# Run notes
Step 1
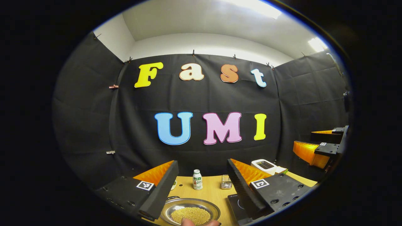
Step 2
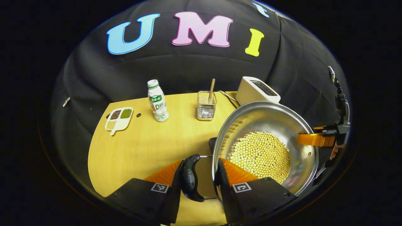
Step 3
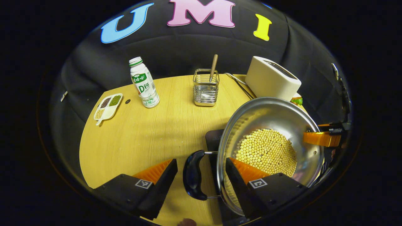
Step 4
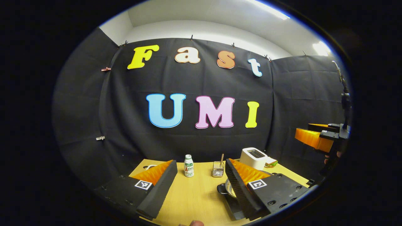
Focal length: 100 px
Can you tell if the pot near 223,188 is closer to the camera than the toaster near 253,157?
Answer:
Yes
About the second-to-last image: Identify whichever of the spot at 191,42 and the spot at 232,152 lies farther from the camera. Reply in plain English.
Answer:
Looks like the spot at 191,42.
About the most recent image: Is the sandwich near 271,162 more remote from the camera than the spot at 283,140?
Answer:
No
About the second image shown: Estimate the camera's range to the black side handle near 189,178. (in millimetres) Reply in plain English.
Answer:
The black side handle near 189,178 sits about 94 millimetres away.
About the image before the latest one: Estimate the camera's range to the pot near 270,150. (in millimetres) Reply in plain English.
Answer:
It's 176 millimetres away.
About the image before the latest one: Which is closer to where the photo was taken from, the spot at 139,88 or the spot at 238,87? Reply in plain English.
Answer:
Pretty sure it's the spot at 139,88.
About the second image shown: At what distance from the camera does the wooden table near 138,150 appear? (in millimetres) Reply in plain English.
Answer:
About 300 millimetres from the camera.
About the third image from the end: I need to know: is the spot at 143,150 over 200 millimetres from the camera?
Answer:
Yes
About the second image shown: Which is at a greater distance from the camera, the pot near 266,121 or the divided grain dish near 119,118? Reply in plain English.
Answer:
The divided grain dish sits farther back.
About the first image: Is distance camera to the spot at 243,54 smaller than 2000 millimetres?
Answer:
Yes
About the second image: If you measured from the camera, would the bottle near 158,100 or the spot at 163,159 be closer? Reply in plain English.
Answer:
The spot at 163,159 is nearer.
